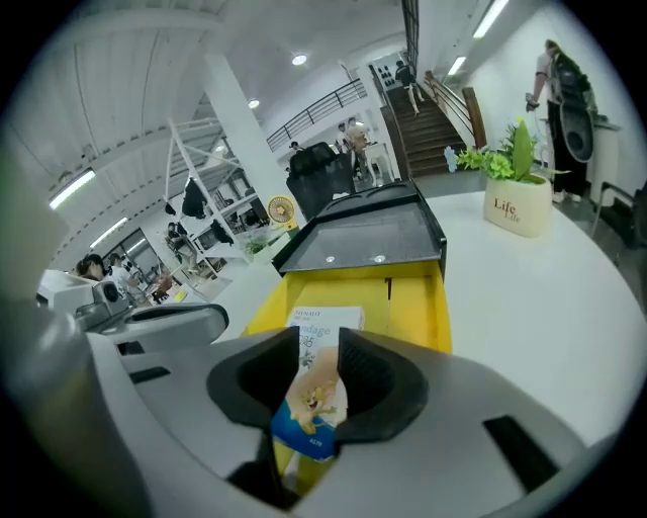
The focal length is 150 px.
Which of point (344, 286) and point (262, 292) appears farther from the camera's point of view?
point (262, 292)

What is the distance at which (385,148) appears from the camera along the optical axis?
2.223 metres

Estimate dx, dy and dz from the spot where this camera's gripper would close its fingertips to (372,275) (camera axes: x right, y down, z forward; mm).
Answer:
(74, -26, 88)

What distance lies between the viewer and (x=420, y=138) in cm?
235.3

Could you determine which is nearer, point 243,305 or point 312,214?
point 243,305

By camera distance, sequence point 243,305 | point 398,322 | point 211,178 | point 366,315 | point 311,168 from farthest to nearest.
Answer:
point 211,178 > point 311,168 > point 243,305 > point 366,315 > point 398,322

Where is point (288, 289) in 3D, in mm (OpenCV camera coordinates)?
(-48, 50, 216)

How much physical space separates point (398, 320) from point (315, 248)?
0.487ft

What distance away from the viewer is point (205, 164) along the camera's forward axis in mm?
1747

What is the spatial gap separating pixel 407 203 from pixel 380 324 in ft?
0.615

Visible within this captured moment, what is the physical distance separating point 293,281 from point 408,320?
0.161 meters

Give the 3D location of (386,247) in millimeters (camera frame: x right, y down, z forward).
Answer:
(73, -9, 164)

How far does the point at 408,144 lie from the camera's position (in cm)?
245.6

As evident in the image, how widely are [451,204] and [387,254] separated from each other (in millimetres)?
290

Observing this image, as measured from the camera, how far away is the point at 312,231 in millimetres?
288

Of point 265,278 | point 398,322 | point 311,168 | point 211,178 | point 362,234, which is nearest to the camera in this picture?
point 398,322

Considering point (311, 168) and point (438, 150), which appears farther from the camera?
point (438, 150)

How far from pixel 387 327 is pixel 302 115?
7.962 meters

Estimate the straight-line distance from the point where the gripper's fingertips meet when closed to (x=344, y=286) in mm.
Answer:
113

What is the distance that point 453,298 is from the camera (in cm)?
14.2

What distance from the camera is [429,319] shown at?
0.409 feet

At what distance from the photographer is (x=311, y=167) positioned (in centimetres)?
104.6

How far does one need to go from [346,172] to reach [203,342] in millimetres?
1185

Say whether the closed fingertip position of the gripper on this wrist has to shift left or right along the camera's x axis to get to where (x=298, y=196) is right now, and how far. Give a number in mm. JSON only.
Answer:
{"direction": "left", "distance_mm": 173}

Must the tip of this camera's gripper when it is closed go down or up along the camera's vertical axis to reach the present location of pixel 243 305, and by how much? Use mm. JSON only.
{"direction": "down", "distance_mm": 57}

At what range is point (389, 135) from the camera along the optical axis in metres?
1.958

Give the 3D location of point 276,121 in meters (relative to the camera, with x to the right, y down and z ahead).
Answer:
(-2.076, -6.149, 5.585)
